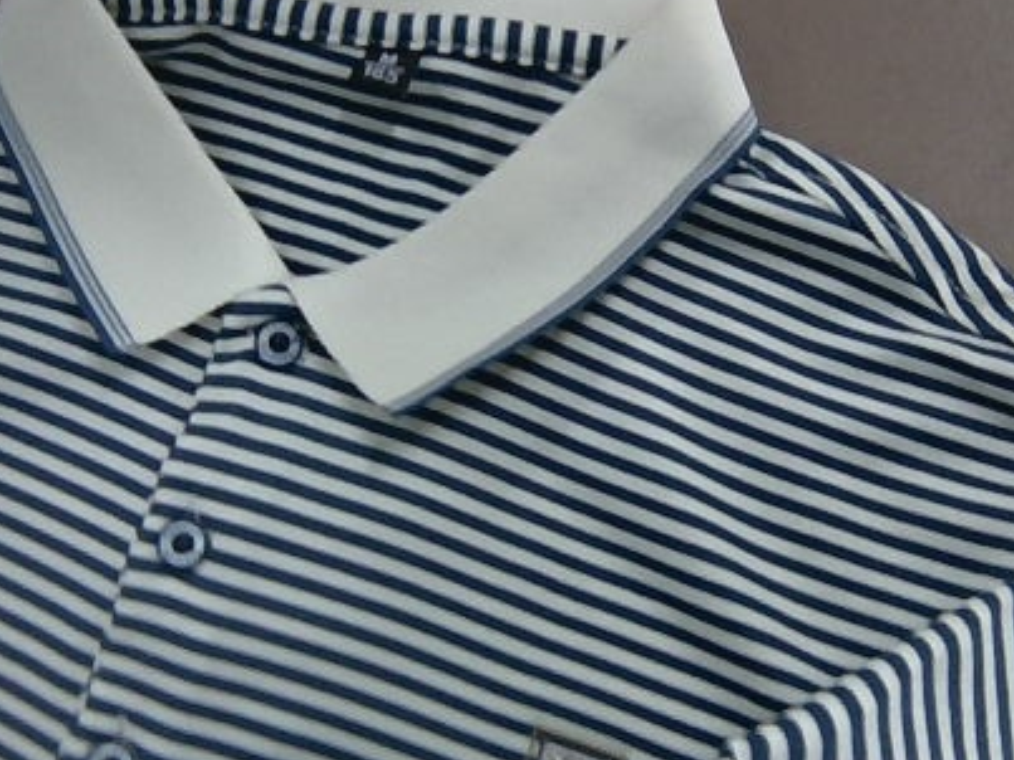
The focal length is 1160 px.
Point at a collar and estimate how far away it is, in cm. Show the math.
Location: (152, 232)
Edges: (2, 126), (679, 207)
Span in pixels = √((679 − 2)² + (207 − 126)²) = 682 px
Physical span ≈ 16.8 cm
Distance = focal length × physical span / span in pixels = 1160 × 16.8 / 682 = 28.6 cm
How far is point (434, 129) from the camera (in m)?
0.29
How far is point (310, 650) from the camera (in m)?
0.25
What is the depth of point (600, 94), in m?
0.28
